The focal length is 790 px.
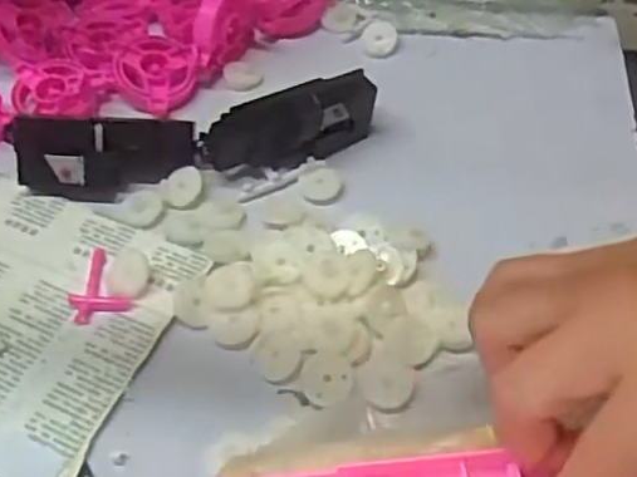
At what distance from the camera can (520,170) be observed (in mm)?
434

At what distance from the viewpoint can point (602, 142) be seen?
0.45 m

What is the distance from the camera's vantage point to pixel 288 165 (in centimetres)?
42.7

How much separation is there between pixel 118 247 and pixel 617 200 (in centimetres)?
26.0

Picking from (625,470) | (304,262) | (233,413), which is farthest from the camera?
(304,262)

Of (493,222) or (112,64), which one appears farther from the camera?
(112,64)

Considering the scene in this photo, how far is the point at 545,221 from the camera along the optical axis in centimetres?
41.0

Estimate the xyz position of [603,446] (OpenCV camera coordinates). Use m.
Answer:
(0.087, 0.064, 0.243)

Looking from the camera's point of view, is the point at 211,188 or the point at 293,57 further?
the point at 293,57

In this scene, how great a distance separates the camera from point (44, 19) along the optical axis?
1.580ft

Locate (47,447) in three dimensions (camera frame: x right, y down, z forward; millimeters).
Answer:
(-114, 88, 328)

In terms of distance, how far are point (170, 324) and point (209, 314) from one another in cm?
1.9

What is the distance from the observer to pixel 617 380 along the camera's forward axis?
9.64 inches

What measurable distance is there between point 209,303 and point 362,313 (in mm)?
72

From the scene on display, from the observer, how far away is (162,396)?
346mm

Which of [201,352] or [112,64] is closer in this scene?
[201,352]

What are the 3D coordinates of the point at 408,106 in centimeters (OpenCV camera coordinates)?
(5.4, -7.9, 46.8)

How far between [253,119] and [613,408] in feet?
0.80

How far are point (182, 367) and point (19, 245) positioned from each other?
0.376ft

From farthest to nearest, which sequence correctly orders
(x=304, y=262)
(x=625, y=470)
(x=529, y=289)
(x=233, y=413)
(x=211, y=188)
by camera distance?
(x=211, y=188) → (x=304, y=262) → (x=233, y=413) → (x=529, y=289) → (x=625, y=470)

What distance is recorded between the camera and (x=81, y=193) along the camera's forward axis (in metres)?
0.41

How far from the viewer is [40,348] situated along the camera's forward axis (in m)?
0.36

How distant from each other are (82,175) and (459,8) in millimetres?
270
